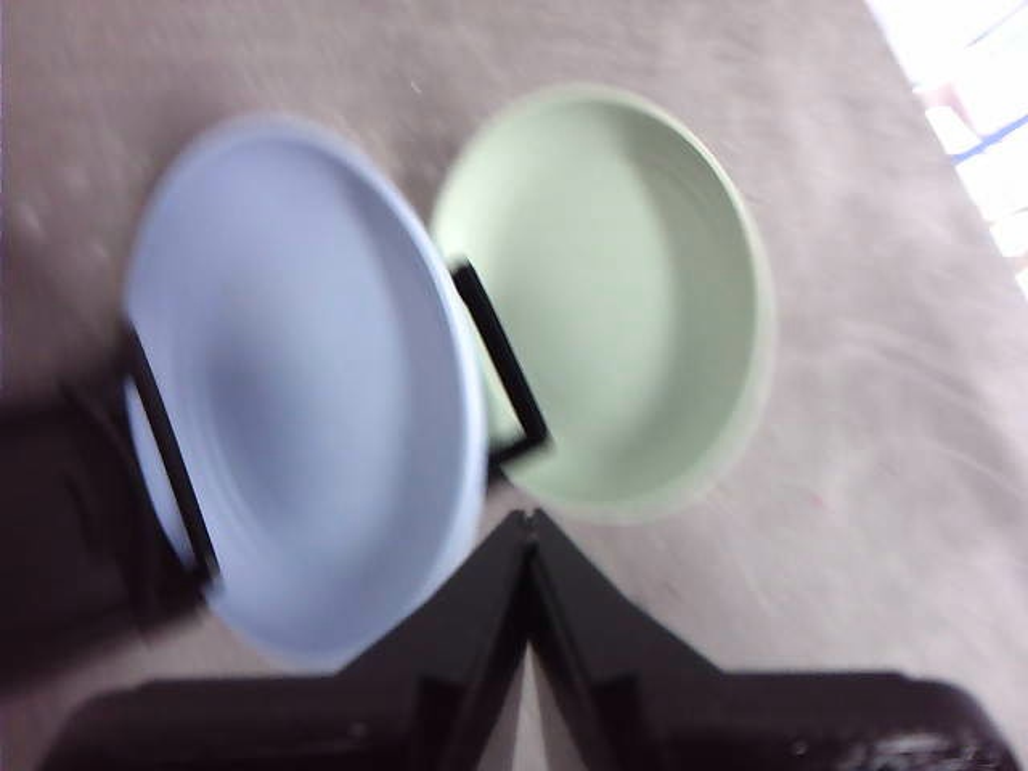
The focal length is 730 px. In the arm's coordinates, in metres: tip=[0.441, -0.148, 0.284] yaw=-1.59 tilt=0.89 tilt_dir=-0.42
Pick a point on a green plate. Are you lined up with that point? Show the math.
Green plate: at (604, 232)
Going straight down, the gripper lands at: (315, 656)
Offset right in the image ~ 0.106 m
Offset up in the image ~ 0.195 m
Image right, in the arm's axes = (cos(yaw), sin(yaw)) = (cos(-1.59), sin(-1.59)) = (-0.019, -1.000)
Image up, in the arm's axes = (-sin(yaw), cos(yaw)) = (1.000, -0.019)
Move = offset right * image right + offset up * image up = 0.106 * (-0.019, -1.000) + 0.195 * (1.000, -0.019) = (0.193, -0.110) m
New position = tip + move = (0.441, -0.148) + (0.193, -0.110) = (0.634, -0.258) m
Length of the move = sqrt(0.193**2 + (-0.110)**2) = 0.222 m
Lined up (within 0.02 m)? 0.222 >= 0.02, so no
